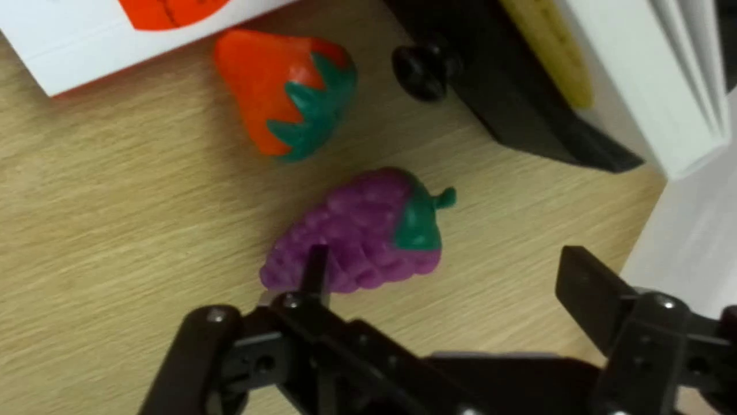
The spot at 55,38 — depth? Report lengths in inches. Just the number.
5.3

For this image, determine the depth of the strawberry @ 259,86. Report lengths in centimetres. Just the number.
13.3

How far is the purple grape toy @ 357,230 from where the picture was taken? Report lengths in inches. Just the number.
6.4

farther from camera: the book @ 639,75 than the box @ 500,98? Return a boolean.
false

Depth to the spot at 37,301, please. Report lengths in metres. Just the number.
0.172

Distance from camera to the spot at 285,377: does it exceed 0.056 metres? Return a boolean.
true

